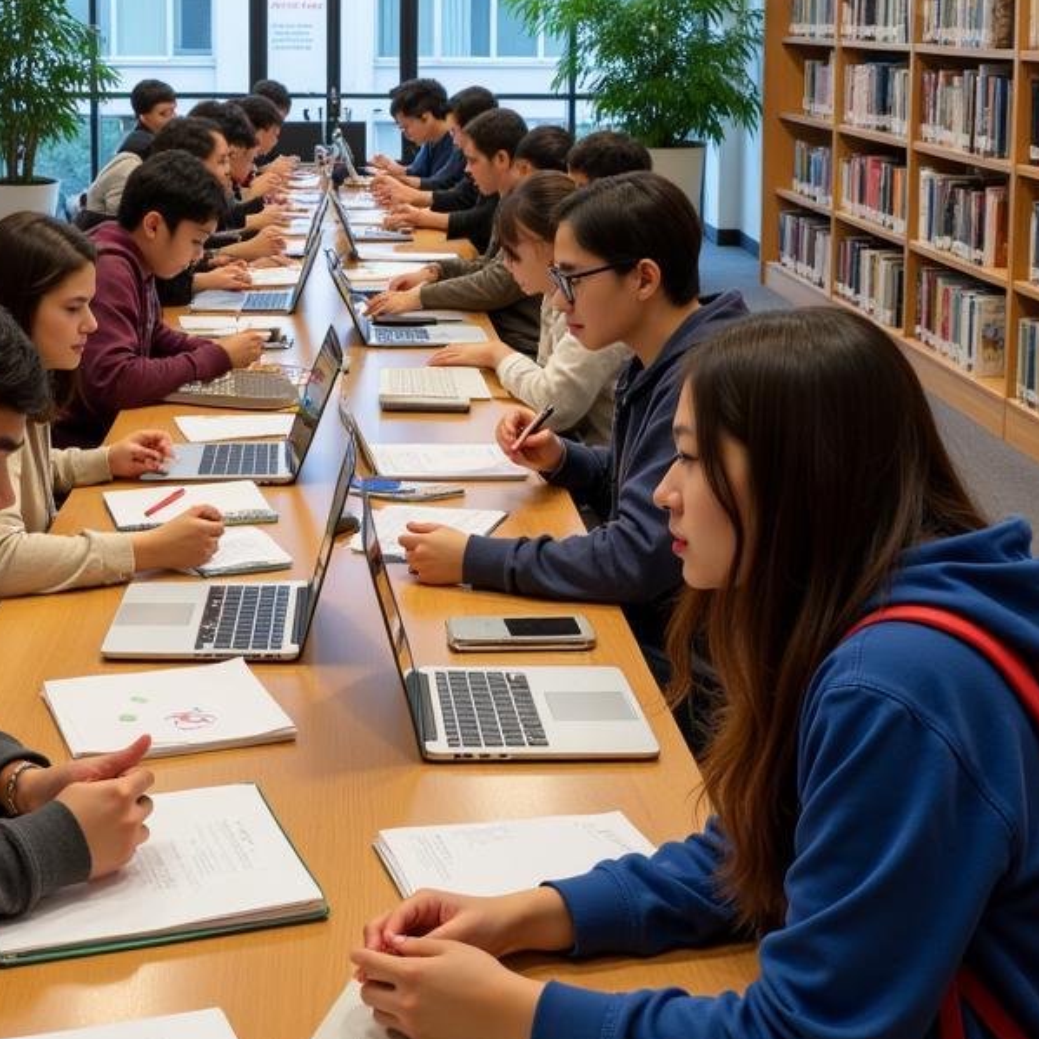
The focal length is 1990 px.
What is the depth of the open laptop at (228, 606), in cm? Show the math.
Edges: (102, 648), (355, 477)
True size parallel to the image plane: about 38.2 cm
Size in pixels = sqrt((355 - 102)^2 + (648 - 477)^2) = 305 px
Depth = focal length * true size / size in pixels = 1990 * 38.2 / 305 = 249.2 cm
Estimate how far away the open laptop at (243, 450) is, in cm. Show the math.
Edges: (156, 477), (338, 338)
True size parallel to the image plane: about 38.7 cm
Size in pixels = sqrt((338 - 156)^2 + (477 - 338)^2) = 229 px
Depth = focal length * true size / size in pixels = 1990 * 38.7 / 229 = 336.3 cm
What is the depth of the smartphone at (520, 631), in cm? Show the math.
Edges: (446, 633), (593, 633)
True size parallel to the image plane: about 18.0 cm
Size in pixels = 593 - 446 = 147 px
Depth = focal length * true size / size in pixels = 1990 * 18.0 / 147 = 243.7 cm
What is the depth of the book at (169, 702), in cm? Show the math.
Edges: (54, 723), (277, 701)
True size parallel to the image plane: about 24.7 cm
Size in pixels = sqrt((277 - 54)^2 + (723 - 701)^2) = 224 px
Depth = focal length * true size / size in pixels = 1990 * 24.7 / 224 = 219.4 cm
